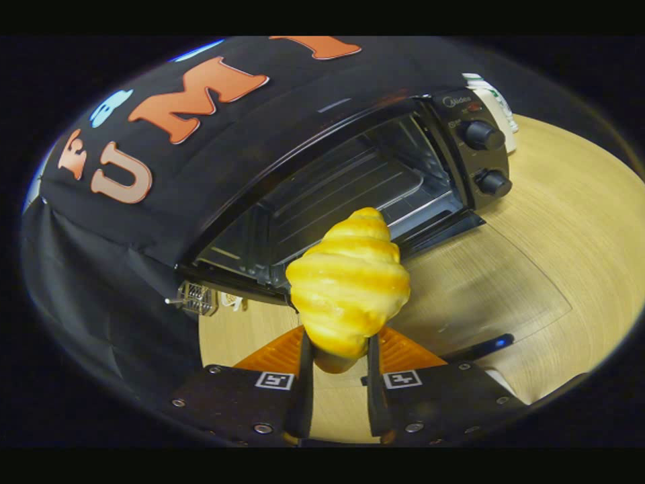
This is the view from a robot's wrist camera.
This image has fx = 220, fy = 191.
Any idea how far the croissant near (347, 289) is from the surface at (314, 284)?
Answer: 1.8 cm.
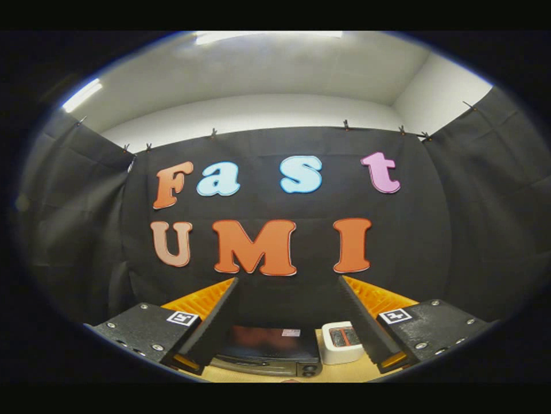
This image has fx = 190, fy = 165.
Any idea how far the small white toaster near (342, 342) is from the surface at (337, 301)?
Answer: 32.4 cm.
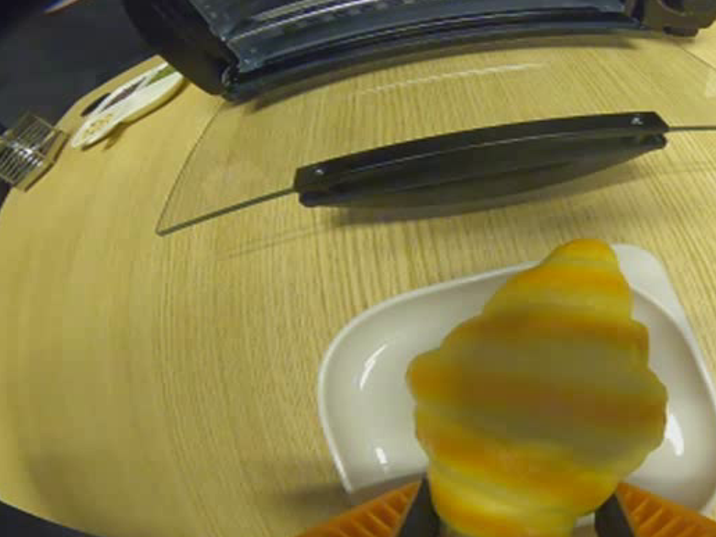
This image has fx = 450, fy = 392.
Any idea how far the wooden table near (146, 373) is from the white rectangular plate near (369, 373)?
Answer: 13.9 cm.
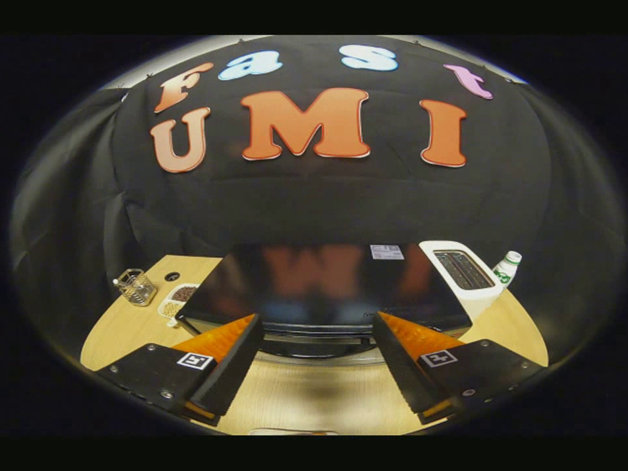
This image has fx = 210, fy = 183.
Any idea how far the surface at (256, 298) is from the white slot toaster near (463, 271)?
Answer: 36.1 cm.
